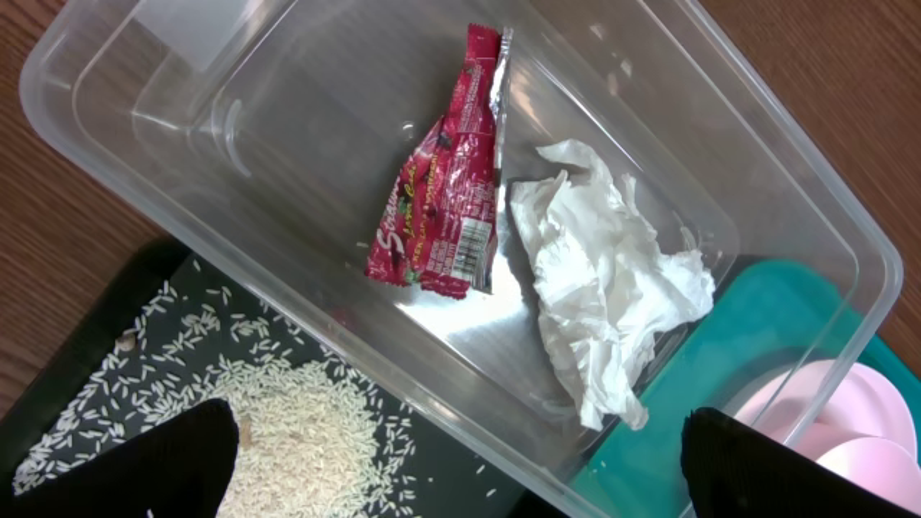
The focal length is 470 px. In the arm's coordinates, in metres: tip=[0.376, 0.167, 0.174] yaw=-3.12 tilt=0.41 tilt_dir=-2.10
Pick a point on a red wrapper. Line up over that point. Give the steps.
Red wrapper: pixel (433, 251)
Spot straight below the gripper: (393, 286)
Offset right in the image ≈ 0.020 m
Offset up in the image ≈ 0.022 m
Image right, in the arm's axes = (cos(yaw), sin(yaw)) = (cos(-3.12), sin(-3.12)) = (-1.000, -0.022)
Image up, in the arm's axes = (-sin(yaw), cos(yaw)) = (0.022, -1.000)
Move = offset right × image right + offset up × image up = 0.020 × (-1.000, -0.022) + 0.022 × (0.022, -1.000) = (-0.020, -0.022) m
Goal = tip + move = (0.376, 0.167) + (-0.020, -0.022) = (0.356, 0.145) m
Length of the move = √((-0.020)² + (-0.022)²) = 0.030 m
Already lined up (within 0.02 m)? 0.030 ≥ 0.02, so no
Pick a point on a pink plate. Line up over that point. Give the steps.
Pink plate: pixel (865, 409)
Spot straight below the gripper: (393, 286)
Offset right in the image ≈ 0.347 m
Offset up in the image ≈ -0.099 m
Image right, in the arm's axes = (cos(yaw), sin(yaw)) = (cos(-3.12), sin(-3.12)) = (-1.000, -0.022)
Image up, in the arm's axes = (-sin(yaw), cos(yaw)) = (0.022, -1.000)
Move = offset right × image right + offset up × image up = 0.347 × (-1.000, -0.022) + (-0.099) × (0.022, -1.000) = (-0.349, 0.091) m
Goal = tip + move = (0.376, 0.167) + (-0.349, 0.091) = (0.027, 0.258) m
Length of the move = √((-0.349)² + 0.091²) = 0.361 m
Already lined up (within 0.02 m)? 0.361 ≥ 0.02, so no
